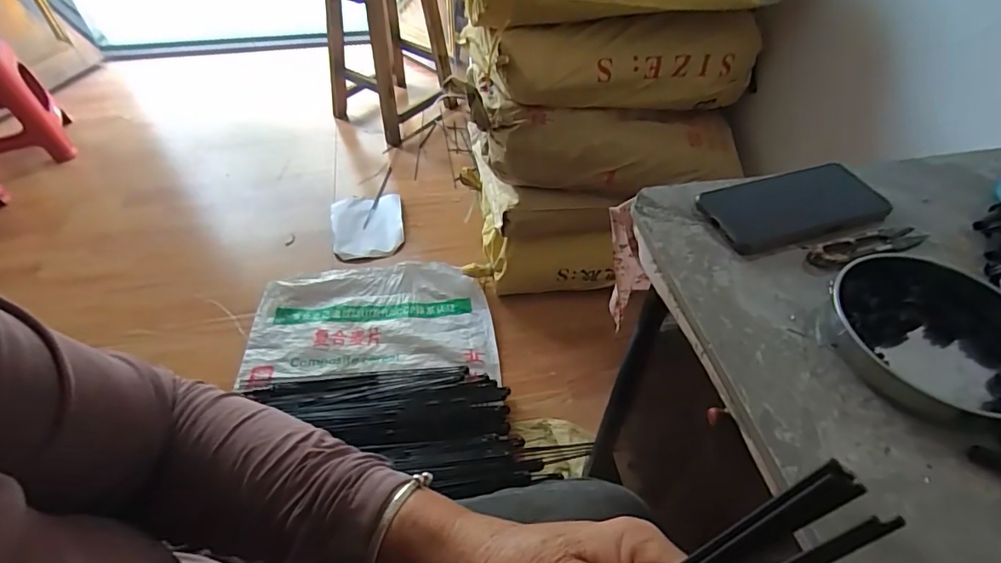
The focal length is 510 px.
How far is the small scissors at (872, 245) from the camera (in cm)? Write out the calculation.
Edge pixels: (807, 263), (926, 234)
Real size across the line of sight ≈ 10.6 cm
Apparent size = sqrt((926 - 807)^2 + (263 - 234)^2) = 122 px
Depth = focal length * real size / apparent size = 510 * 10.6 / 122 = 44.3 cm
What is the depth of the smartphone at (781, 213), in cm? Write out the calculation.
Edge pixels: (715, 226), (874, 189)
Real size across the line of sight ≈ 15.2 cm
Apparent size = sqrt((874 - 715)^2 + (226 - 189)^2) = 163 px
Depth = focal length * real size / apparent size = 510 * 15.2 / 163 = 47.6 cm
